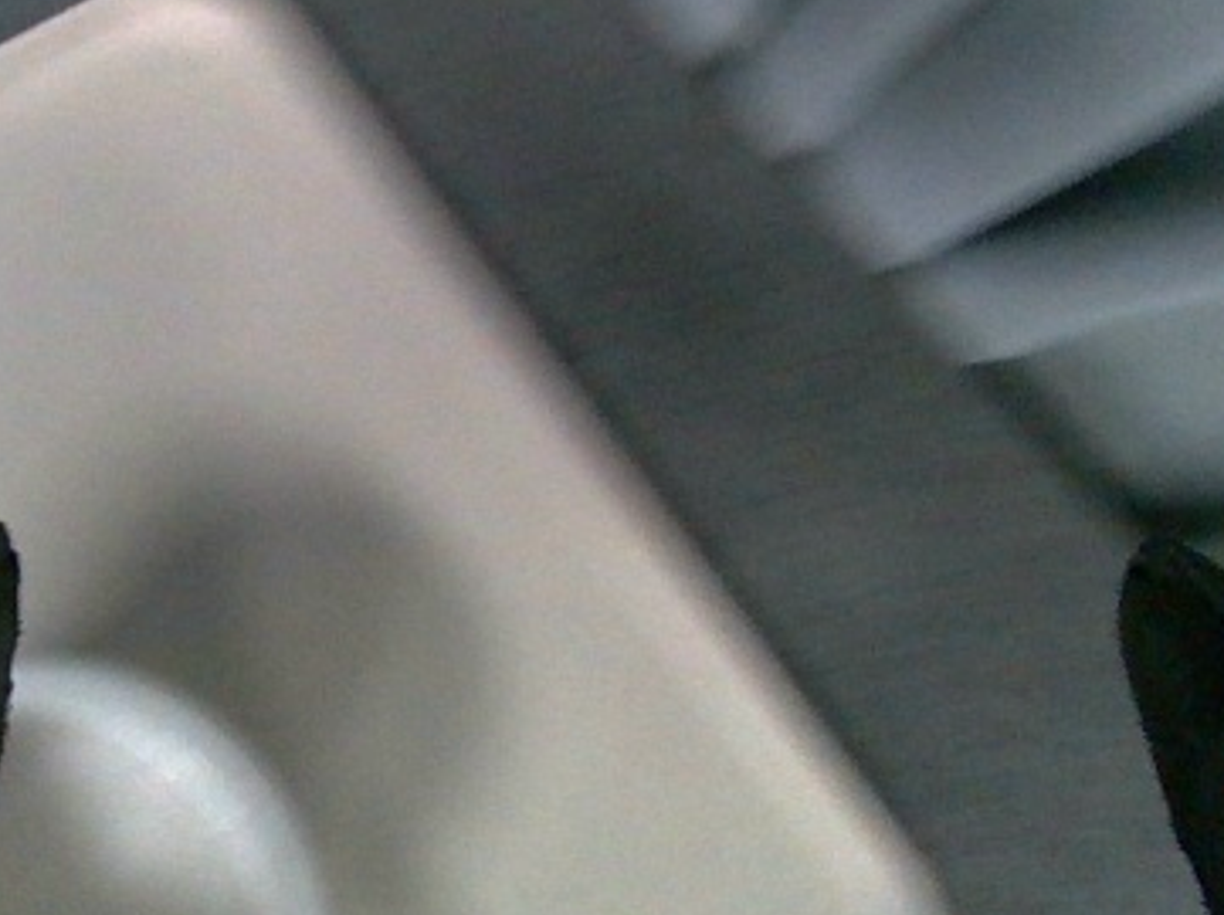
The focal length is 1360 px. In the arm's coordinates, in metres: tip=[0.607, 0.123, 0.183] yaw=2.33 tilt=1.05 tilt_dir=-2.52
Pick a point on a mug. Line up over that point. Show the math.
Mug: pixel (174, 862)
Spot straight below the gripper: (243, 848)
Gap right in the picture: about -0.013 m
Gap up in the picture: about -0.004 m
Picture right, in the arm's axes = (cos(yaw), sin(yaw)) = (cos(2.33), sin(2.33)) = (-0.688, 0.725)
Picture up, in the arm's axes = (-sin(yaw), cos(yaw)) = (-0.725, -0.688)
Move = gap right * picture right + gap up * picture up = -0.013 * (-0.688, 0.725) + (-0.004) * (-0.725, -0.688) = (0.012, -0.007) m
New position = tip + move = (0.607, 0.123) + (0.012, -0.007) = (0.619, 0.116) m
Distance to move = sqrt(0.012^2 + (-0.007)^2) = 0.014 m
Lined up already (within 0.02 m)? 0.014 < 0.02, so yes
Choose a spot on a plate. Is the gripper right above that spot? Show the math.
Plate: pixel (52, 320)
Spot straight below the gripper: (243, 848)
Gap right in the picture: about -0.054 m
Gap up in the picture: about 0.108 m
Picture right, in the arm's axes = (cos(yaw), sin(yaw)) = (cos(2.33), sin(2.33)) = (-0.688, 0.725)
Picture up, in the arm's axes = (-sin(yaw), cos(yaw)) = (-0.725, -0.688)
Move = gap right * picture right + gap up * picture up = -0.054 * (-0.688, 0.725) + 0.108 * (-0.725, -0.688) = (-0.041, -0.113) m
New position = tip + move = (0.607, 0.123) + (-0.041, -0.113) = (0.566, 0.010) m
Distance to move = sqrt((-0.041)^2 + (-0.113)^2) = 0.120 m
Lined up (within 0.02 m)? 0.120 >= 0.02, so no
